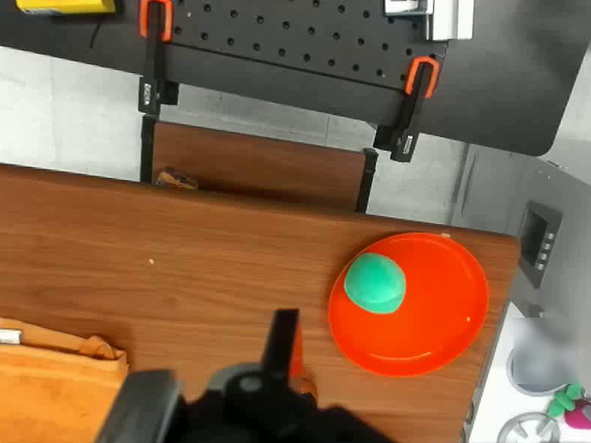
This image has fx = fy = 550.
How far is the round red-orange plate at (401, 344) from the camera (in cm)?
64.3
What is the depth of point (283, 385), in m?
0.116
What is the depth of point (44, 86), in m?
1.184
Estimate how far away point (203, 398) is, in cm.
11.8
